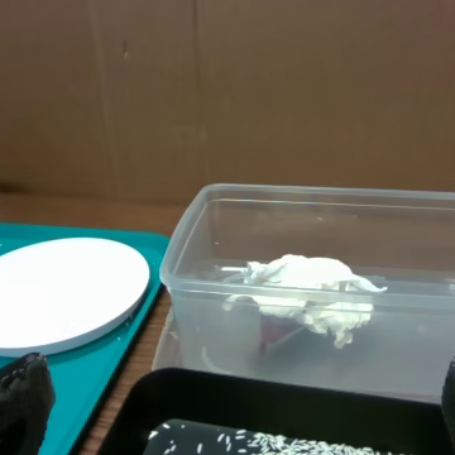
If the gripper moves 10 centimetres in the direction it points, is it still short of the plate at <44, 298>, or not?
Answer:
Yes
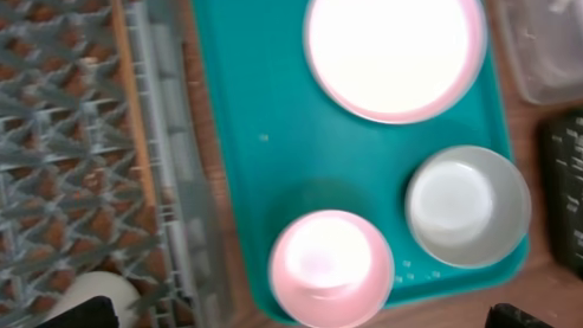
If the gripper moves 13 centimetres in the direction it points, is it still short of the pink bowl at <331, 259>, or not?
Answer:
Yes
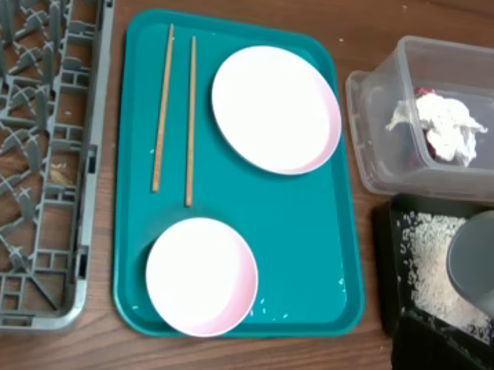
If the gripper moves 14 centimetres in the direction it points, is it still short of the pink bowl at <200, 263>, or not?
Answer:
Yes
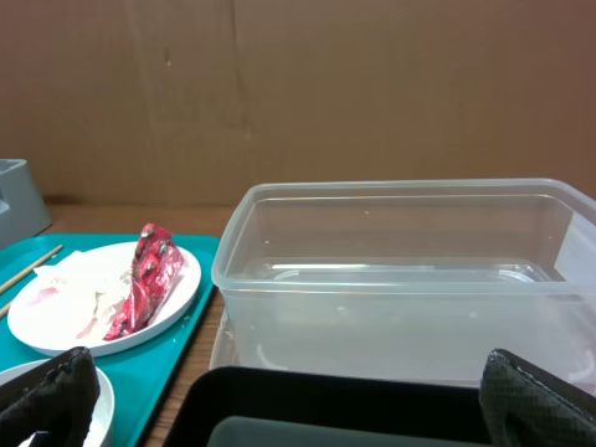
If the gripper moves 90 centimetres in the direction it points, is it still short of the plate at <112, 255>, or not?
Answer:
No
